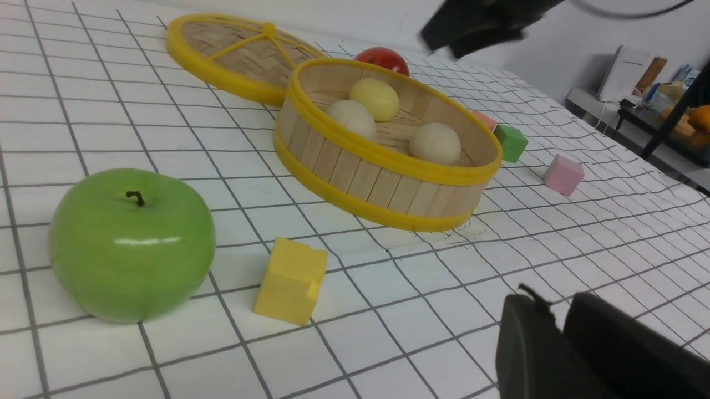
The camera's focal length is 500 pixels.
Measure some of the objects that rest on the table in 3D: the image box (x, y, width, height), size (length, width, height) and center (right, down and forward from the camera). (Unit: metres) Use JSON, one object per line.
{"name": "green apple", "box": [49, 168, 166, 155], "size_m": [0.072, 0.053, 0.066], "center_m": [-0.114, 0.029, 0.260]}
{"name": "yellow cube", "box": [253, 237, 74, 89], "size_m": [0.034, 0.032, 0.032], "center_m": [-0.040, 0.052, 0.309]}

